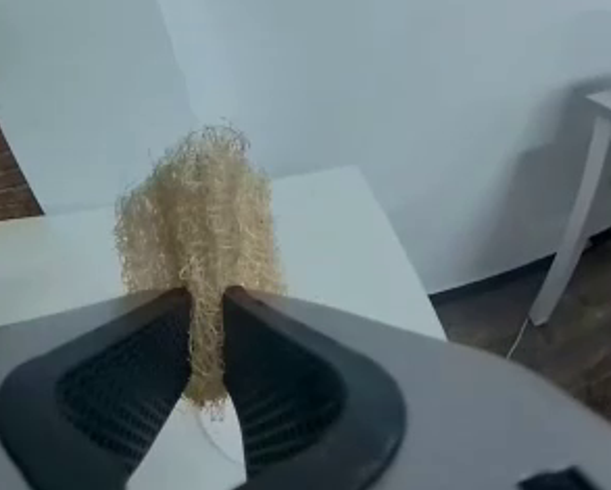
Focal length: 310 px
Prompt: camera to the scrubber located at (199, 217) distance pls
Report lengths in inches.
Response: Approximately 4.1 inches.

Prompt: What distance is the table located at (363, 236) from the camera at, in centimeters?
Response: About 39.9 centimeters from the camera.

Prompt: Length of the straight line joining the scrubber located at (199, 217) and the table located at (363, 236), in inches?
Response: roughly 12.3 inches

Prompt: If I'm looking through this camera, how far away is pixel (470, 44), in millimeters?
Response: 570 millimeters from the camera.

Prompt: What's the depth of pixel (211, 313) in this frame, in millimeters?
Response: That's 112 millimeters.

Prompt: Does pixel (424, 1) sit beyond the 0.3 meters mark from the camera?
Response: Yes.

